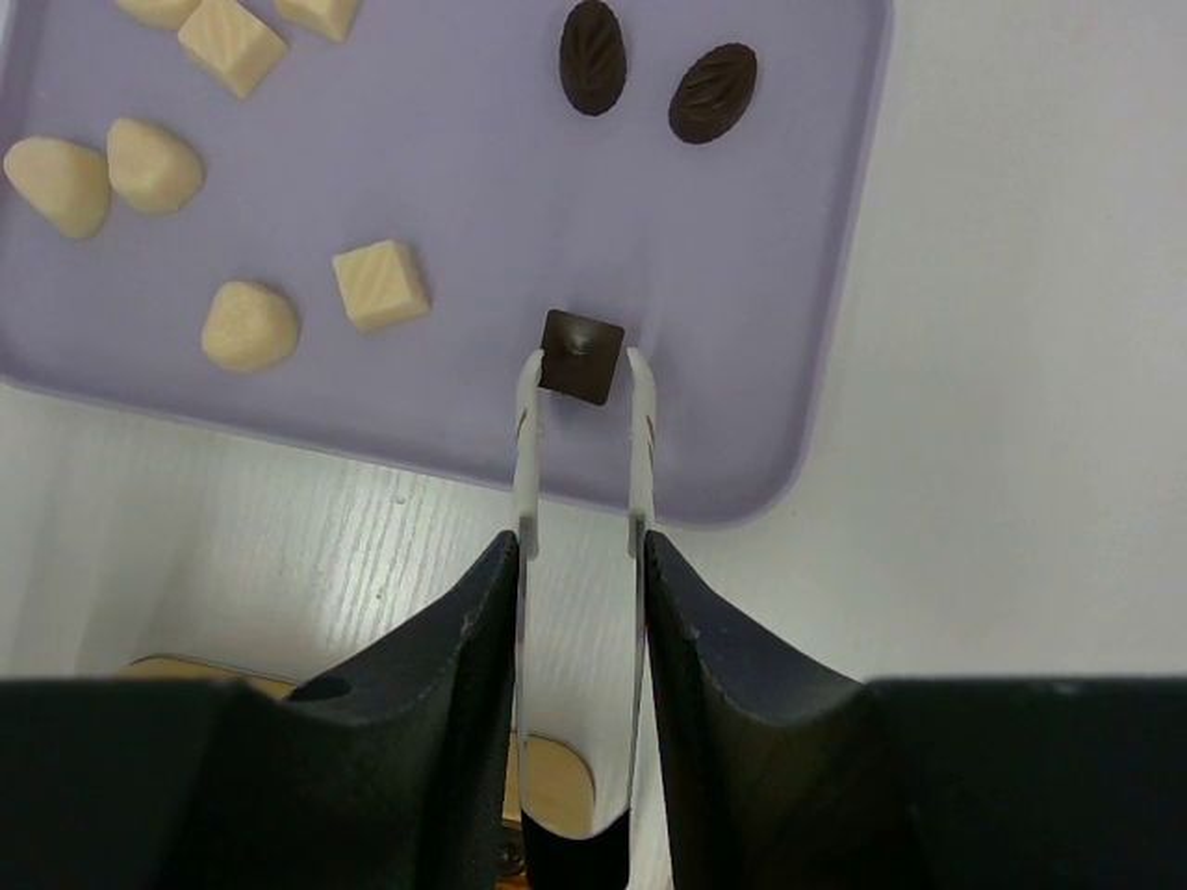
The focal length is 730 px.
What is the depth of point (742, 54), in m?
0.248
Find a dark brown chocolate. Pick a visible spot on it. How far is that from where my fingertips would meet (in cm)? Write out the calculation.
Where the fingertips would meet: at (580, 548), depth ≈ 14.9 cm
Dark brown chocolate: at (714, 93), depth ≈ 24.7 cm
Forward = object depth − fingertip depth = 24.7 − 14.9 = 9.8 cm
Right of the fingertips ≈ 4.5 cm
Down from the fingertips ≈ -14.2 cm
Straight-line distance = √(forward² + right² + down²) = √(9.8² + 4.5² + (-14.2)²) = 17.8 cm
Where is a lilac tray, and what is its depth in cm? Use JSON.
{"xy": [431, 134], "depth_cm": 26.5}
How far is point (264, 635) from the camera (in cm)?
26.5
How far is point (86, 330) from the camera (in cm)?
26.6
